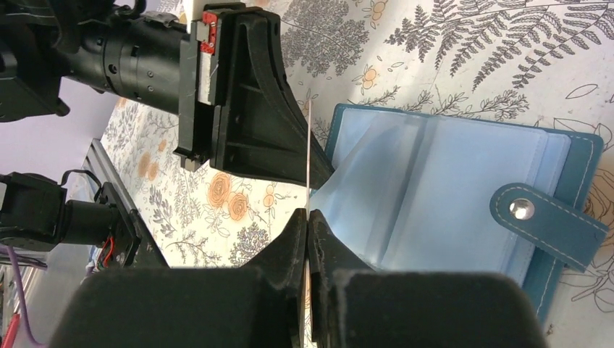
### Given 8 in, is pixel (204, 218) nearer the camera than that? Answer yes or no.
No

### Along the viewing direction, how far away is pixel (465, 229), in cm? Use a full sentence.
From the viewpoint of this photo, pixel (465, 229) is 16.2 cm away.

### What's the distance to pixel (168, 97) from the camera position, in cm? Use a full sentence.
Pixel (168, 97) sits 19.3 cm from the camera.

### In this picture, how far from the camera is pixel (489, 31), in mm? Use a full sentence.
In camera coordinates, pixel (489, 31) has a depth of 190 mm.

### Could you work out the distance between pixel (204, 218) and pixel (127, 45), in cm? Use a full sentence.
Pixel (204, 218) and pixel (127, 45) sit about 19.5 cm from each other.

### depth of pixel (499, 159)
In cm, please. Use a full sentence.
The camera sees pixel (499, 159) at a depth of 15.9 cm.

